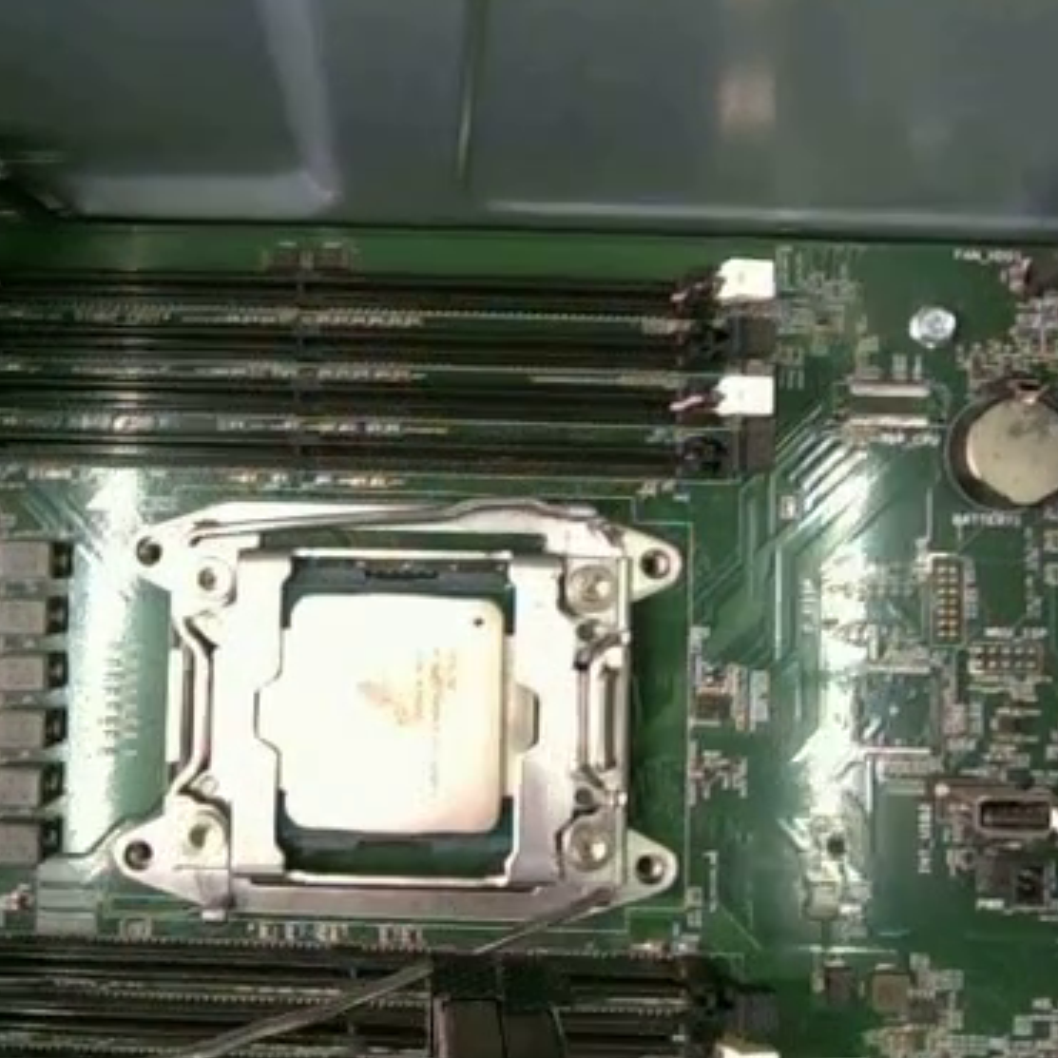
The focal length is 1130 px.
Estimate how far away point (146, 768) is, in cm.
20.9
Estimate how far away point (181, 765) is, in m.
0.204
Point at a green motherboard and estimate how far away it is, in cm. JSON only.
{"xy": [871, 654], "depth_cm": 20.9}
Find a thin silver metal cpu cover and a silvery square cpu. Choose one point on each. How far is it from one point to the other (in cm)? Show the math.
Thin silver metal cpu cover: at (594, 711), depth ~ 20.3 cm
Silvery square cpu: at (389, 711), depth ~ 20.1 cm
Difference across the image ~ 3.7 cm
Depth difference = 20.3 - 20.1 = 0.2 cm
Straight-line distance = sqrt(difference across the image**2 + depth difference**2) = sqrt(3.7**2 + 0.2**2) = 3.7 cm
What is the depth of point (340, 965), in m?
0.205
